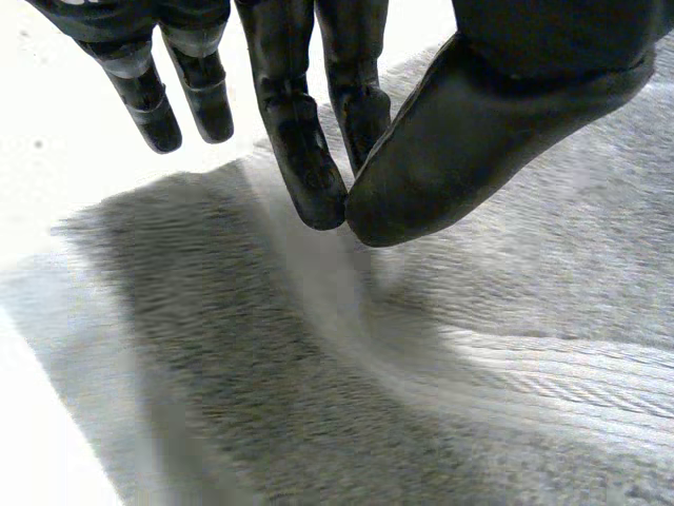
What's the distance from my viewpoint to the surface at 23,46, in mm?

459 mm

